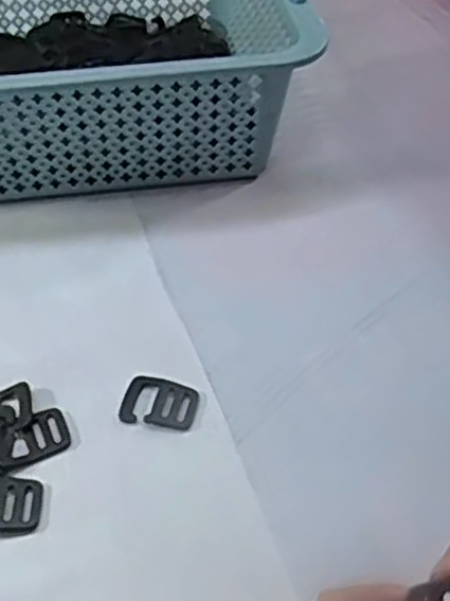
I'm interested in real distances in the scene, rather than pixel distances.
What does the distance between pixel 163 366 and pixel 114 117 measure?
184 millimetres

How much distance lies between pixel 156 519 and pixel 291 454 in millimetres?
84

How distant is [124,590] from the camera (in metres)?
0.357

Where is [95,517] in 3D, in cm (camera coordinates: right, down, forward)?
(-6.7, 11.2, 38.8)

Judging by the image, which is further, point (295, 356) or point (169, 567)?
point (295, 356)

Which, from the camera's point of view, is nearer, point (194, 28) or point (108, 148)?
point (108, 148)

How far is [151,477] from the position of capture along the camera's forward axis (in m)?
0.405

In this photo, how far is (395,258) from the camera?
521 millimetres

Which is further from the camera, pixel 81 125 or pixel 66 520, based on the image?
pixel 81 125

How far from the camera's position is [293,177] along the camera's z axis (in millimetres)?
604

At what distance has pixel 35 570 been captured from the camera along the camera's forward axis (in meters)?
0.367

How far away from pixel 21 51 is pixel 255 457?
0.440 metres

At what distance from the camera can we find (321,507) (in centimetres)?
39.7

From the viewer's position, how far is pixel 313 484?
40.7 centimetres

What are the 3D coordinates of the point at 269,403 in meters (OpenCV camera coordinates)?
(0.026, 0.060, 0.444)

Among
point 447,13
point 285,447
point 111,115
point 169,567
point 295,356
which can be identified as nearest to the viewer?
point 169,567

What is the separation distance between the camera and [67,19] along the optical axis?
0.717 m

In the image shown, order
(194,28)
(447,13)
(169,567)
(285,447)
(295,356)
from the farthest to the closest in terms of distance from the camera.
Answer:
(447,13) → (194,28) → (295,356) → (285,447) → (169,567)

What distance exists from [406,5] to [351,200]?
363mm

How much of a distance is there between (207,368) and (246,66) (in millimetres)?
201

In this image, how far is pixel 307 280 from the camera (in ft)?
1.686

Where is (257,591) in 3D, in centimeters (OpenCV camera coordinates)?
(1.5, 13.7, 36.0)

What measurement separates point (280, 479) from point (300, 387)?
0.065m
